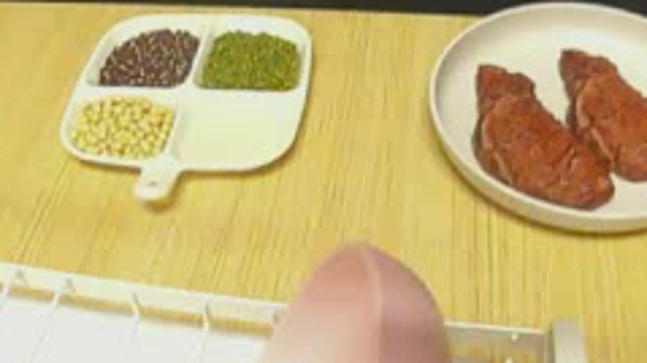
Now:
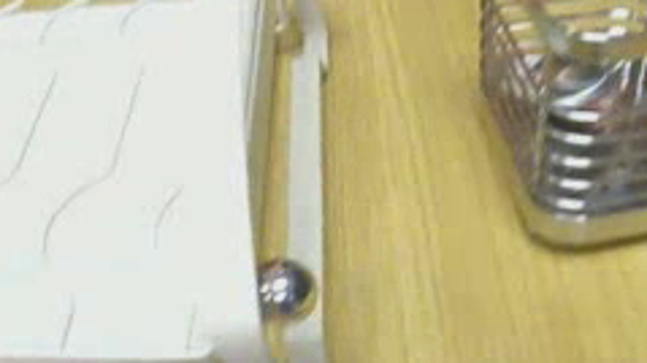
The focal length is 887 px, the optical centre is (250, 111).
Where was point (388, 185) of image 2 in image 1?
out of view
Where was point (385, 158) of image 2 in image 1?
out of view
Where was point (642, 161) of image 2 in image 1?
out of view
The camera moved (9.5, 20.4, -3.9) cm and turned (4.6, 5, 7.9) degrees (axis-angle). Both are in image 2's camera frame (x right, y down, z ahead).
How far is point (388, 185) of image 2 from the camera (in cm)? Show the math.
Match in image 1: out of view, so can't triangulate
Estimated depth ≈ 31.5 cm
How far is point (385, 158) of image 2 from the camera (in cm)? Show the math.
Match in image 1: out of view, so can't triangulate
Estimated depth ≈ 32.7 cm
